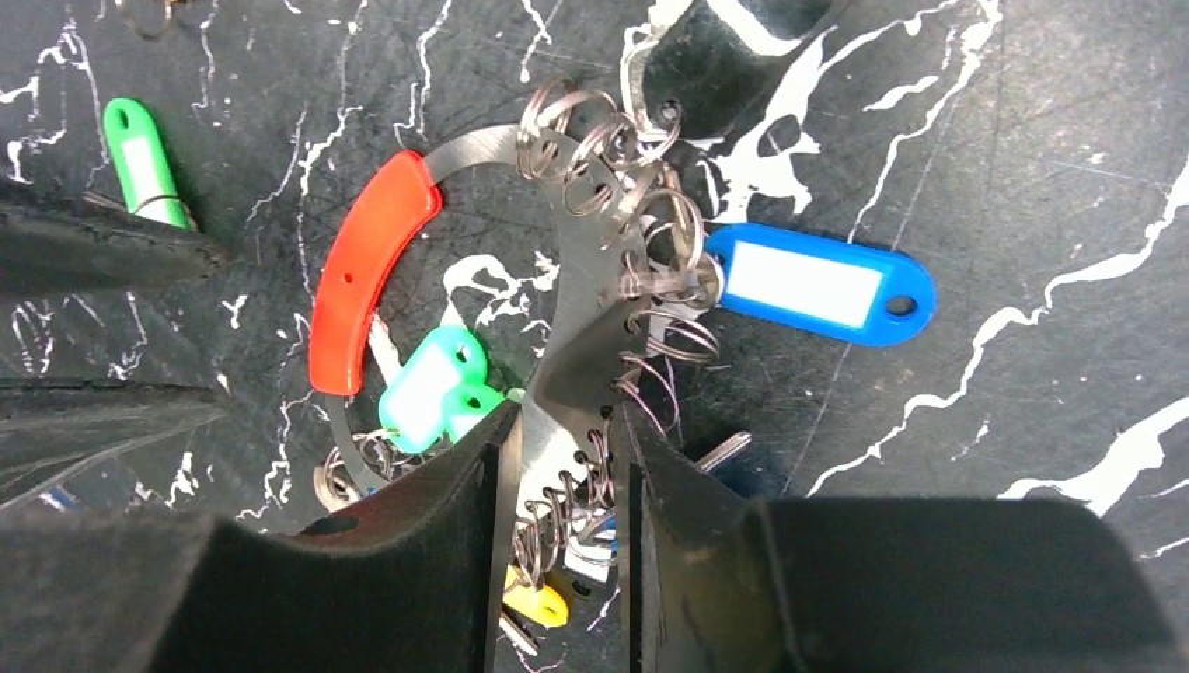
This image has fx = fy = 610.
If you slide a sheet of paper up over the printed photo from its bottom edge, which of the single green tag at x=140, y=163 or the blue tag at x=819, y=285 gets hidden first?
the blue tag
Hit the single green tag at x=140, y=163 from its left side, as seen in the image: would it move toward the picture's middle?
yes
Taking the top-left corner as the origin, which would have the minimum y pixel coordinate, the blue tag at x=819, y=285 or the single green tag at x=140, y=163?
the single green tag
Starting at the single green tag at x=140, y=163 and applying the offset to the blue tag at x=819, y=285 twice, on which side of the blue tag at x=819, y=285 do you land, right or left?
right
